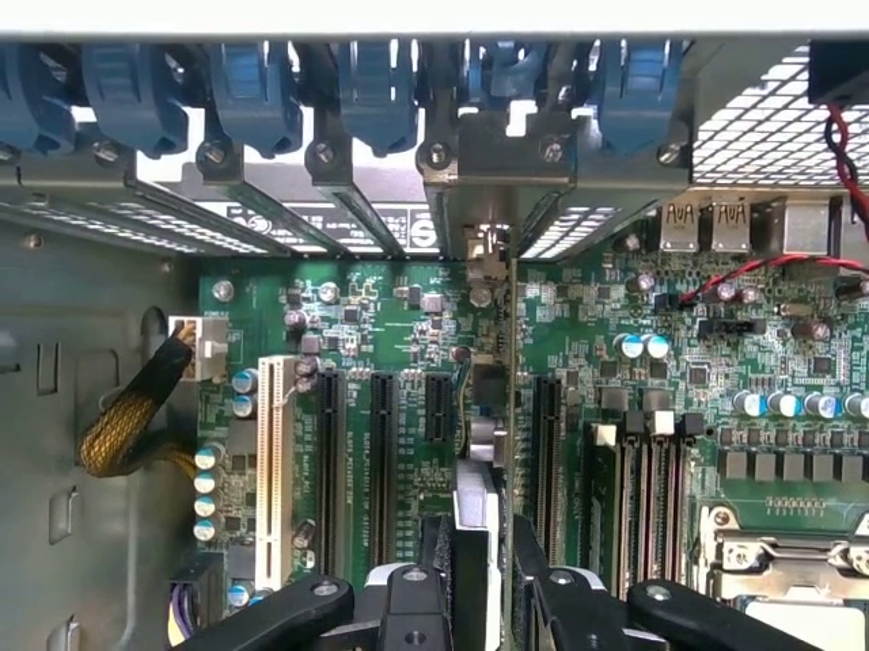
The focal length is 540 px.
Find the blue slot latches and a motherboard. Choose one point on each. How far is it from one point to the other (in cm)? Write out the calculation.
Blue slot latches: pixel (382, 95), depth ≈ 8.2 cm
Motherboard: pixel (395, 312), depth ≈ 20.8 cm
Offset across the image ≈ 3.0 cm
Depth offset = 20.8 - 8.2 = 12.6 cm
Total distance = √(offset across the image² + depth offset²) = √(3.0² + 12.6²) = 13.0 cm
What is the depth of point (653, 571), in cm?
20.1
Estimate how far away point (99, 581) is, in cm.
16.7
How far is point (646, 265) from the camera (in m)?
0.20
